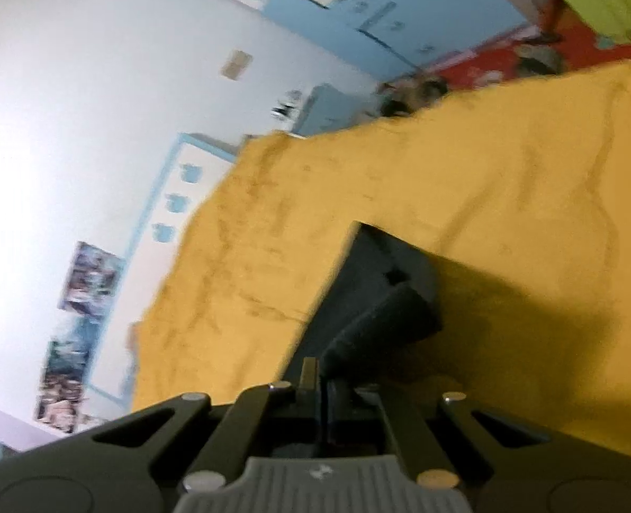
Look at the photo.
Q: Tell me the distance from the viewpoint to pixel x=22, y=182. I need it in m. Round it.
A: The depth is 1.80 m.
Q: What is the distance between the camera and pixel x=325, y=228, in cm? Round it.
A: Estimated at 65 cm.
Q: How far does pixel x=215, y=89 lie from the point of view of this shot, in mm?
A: Roughly 2035 mm from the viewpoint.
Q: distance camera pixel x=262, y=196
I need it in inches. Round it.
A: It's 53 in away.
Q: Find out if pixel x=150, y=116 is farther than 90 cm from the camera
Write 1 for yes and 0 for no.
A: 1
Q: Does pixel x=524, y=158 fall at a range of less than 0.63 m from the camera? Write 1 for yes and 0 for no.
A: 1
